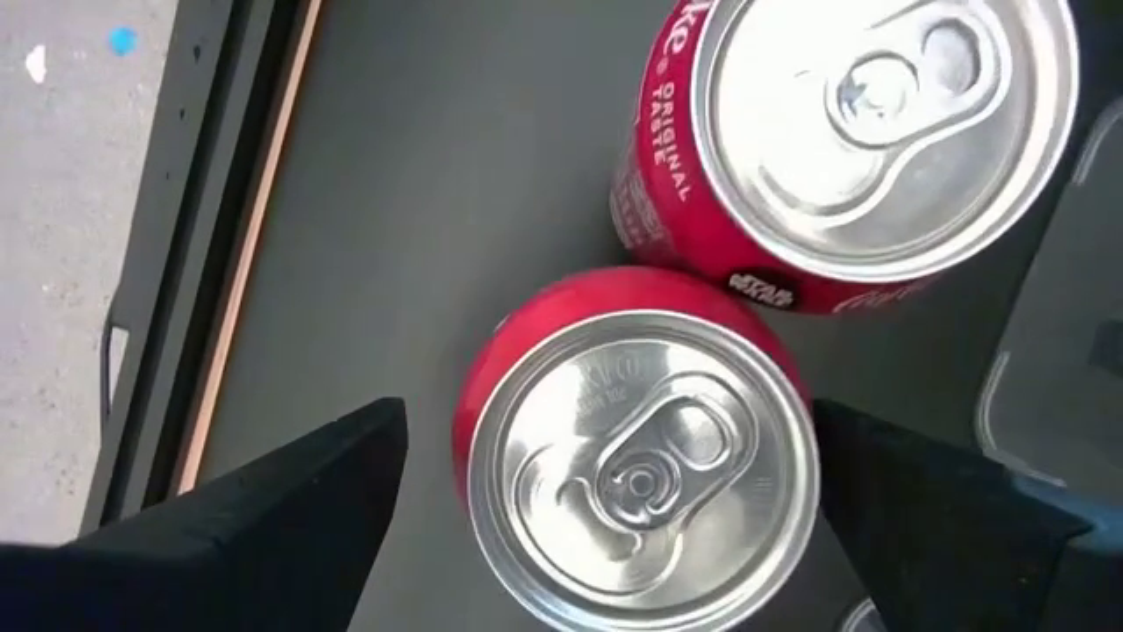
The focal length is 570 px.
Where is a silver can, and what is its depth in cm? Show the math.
Location: (644, 459)
Endpoints: (467, 468), (816, 472)
Apparent size = √((816 − 467)² + (472 − 468)²) = 349 px
Actual size ≈ 4.9 cm
Distance from the camera = focal length × actual size ÷ apparent size = 570 × 4.9 ÷ 349 = 8.0 cm
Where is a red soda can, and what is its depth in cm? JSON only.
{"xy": [855, 123], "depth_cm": 7.3}
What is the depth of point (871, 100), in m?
0.07
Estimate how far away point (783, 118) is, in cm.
7.3
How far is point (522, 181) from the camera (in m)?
0.20
